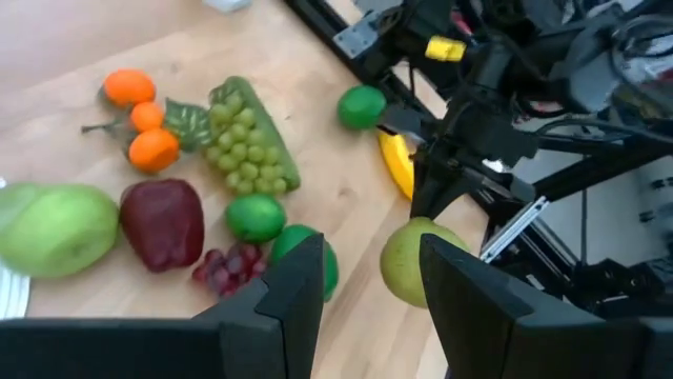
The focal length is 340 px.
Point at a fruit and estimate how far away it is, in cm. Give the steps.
Position in the image: (59, 219)
Opposite edges: (59, 185), (59, 276)
Apparent size = 276 − 185 = 91 px
True size ≈ 6.6 cm
Depth = focal length × true size ÷ apparent size = 340 × 6.6 ÷ 91 = 24.7 cm
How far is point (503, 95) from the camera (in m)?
0.332
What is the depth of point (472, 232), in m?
0.606
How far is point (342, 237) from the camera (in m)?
0.445
